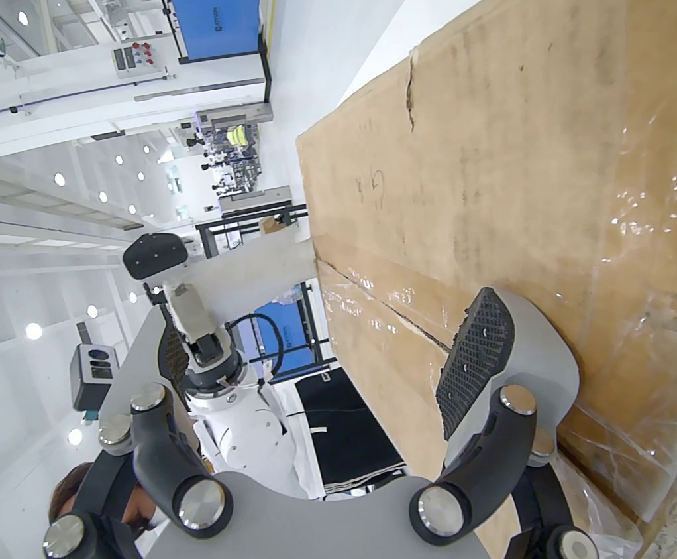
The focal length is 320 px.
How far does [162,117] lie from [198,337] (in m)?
4.80

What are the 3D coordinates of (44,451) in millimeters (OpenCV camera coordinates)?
(-3709, 2158, 3659)

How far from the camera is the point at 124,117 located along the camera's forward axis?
371.5cm

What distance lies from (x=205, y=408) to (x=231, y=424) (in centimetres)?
3.6

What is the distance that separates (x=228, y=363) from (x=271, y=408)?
3.54 inches

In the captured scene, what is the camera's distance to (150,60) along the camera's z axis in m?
3.52

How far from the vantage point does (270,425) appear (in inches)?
14.83

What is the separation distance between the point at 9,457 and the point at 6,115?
3755 millimetres

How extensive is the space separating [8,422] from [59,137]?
335.3cm

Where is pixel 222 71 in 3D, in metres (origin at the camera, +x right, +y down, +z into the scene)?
(-1.466, -2.577, 3.881)

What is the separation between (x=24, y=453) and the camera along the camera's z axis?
3386 millimetres

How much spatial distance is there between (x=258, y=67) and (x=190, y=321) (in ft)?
15.43

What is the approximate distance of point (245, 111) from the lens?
4.47 metres

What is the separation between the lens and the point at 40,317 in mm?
4094

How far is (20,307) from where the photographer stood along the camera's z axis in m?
3.84

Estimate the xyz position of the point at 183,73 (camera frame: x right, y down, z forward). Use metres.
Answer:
(-1.877, -2.462, 3.716)

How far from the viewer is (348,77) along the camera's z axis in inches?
79.88

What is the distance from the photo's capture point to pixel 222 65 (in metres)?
3.86
